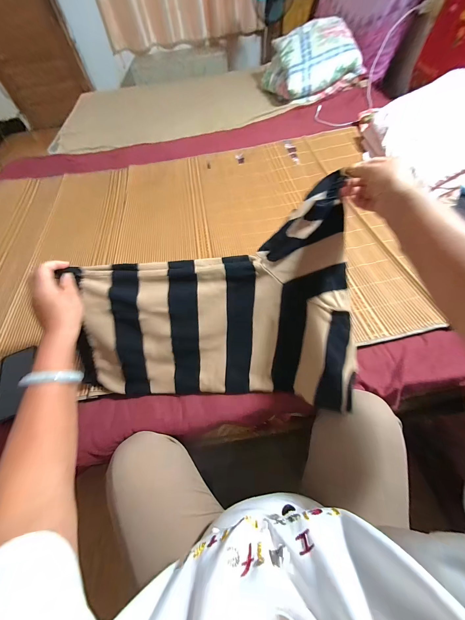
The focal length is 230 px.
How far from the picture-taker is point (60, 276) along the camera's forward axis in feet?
1.33

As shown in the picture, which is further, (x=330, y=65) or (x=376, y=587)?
(x=330, y=65)

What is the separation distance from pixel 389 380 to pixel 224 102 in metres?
1.70

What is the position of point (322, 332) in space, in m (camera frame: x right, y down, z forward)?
(0.175, 0.043, 0.447)

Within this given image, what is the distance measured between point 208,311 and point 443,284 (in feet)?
1.15

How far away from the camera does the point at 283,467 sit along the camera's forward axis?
28.74 inches

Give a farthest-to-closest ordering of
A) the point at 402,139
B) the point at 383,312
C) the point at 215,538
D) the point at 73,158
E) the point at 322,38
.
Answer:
the point at 322,38 → the point at 73,158 → the point at 402,139 → the point at 383,312 → the point at 215,538

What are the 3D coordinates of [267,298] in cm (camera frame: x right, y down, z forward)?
(6.9, -2.3, 45.6)

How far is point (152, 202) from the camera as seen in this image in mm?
877

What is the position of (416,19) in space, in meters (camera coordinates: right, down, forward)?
(0.845, -1.331, 1.046)

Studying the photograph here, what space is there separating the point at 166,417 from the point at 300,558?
1.012ft

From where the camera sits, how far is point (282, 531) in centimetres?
26.1

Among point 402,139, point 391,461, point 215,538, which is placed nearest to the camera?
point 215,538

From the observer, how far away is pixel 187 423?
45.6 centimetres

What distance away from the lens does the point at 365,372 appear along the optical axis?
0.49 meters

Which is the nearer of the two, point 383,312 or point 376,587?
point 376,587

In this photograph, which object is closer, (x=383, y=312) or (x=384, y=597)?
(x=384, y=597)

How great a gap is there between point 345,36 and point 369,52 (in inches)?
6.74

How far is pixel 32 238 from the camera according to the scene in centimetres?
77.1

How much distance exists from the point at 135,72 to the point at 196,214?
205.7 cm

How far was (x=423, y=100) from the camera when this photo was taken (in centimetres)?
79.2

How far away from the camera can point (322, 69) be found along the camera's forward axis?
108.8 cm

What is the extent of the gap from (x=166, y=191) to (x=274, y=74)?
993 millimetres
